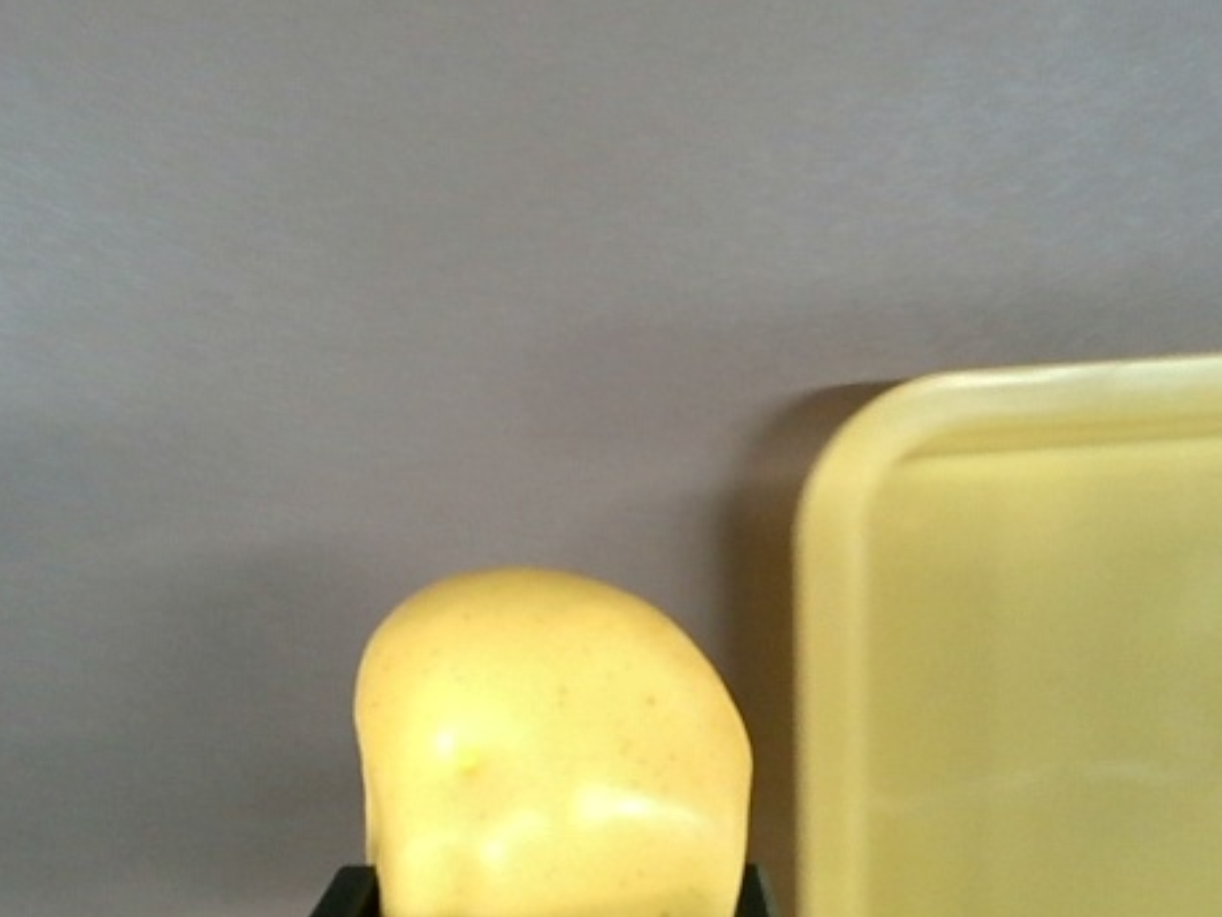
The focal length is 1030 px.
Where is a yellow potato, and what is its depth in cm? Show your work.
Pixel: (542, 857)
Edge pixels: (372, 882), (743, 864)
Apparent size = √((743 − 372)² + (882 − 864)²) = 371 px
Physical size ≈ 5.0 cm
Depth = focal length × physical size / apparent size = 1030 × 5.0 / 371 = 13.9 cm
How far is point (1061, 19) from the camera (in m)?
0.224
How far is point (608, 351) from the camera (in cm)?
23.1
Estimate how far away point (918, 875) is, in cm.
27.0
